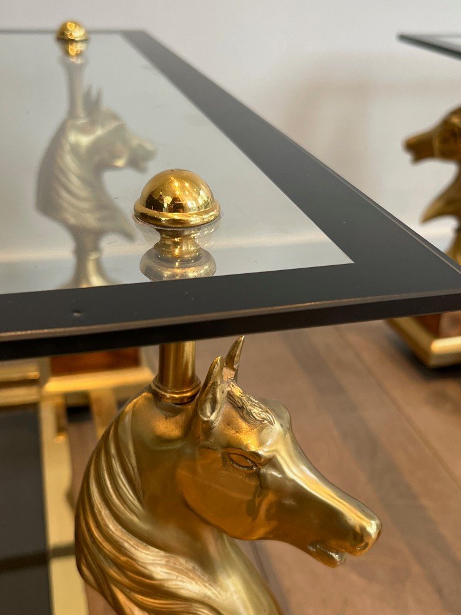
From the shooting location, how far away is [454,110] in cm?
118

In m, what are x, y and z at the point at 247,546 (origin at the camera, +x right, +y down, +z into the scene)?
(0.02, 0.29, 0.89)

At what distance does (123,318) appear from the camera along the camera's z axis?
1.11 feet

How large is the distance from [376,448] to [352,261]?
72 centimetres

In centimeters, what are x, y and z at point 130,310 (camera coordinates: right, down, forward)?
(-5, 0, 34)

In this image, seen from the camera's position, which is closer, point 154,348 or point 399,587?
point 399,587

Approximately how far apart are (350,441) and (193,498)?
2.02ft

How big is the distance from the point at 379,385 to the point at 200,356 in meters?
0.31

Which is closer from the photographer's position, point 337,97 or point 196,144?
point 196,144

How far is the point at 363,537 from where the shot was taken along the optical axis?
1.55 ft

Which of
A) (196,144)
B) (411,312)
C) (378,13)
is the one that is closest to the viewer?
(411,312)

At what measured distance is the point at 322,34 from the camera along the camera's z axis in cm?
143

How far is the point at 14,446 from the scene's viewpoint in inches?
39.4

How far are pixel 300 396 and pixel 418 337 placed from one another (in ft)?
0.80

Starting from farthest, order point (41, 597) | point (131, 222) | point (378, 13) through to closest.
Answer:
point (378, 13)
point (41, 597)
point (131, 222)

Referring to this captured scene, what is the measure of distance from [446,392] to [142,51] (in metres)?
0.71

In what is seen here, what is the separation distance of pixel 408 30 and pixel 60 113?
98cm

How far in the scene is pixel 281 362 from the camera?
1283mm

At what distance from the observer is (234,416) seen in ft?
1.54

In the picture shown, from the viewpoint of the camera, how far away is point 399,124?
1560 mm

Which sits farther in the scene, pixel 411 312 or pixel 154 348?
pixel 154 348

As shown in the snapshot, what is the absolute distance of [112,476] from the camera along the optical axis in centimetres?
52

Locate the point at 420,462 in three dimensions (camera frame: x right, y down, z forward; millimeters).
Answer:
(266, 218, 1044)
